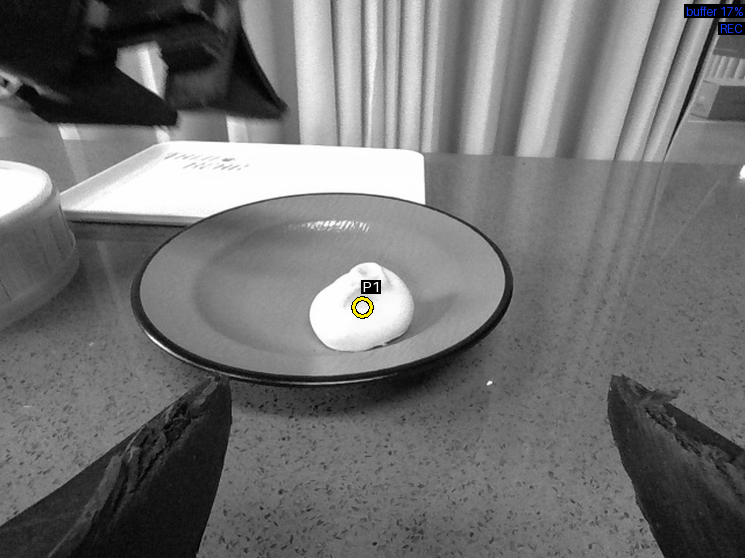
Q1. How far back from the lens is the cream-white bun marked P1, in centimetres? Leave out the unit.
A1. 23.7

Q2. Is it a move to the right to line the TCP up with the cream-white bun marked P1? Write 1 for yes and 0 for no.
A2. 0

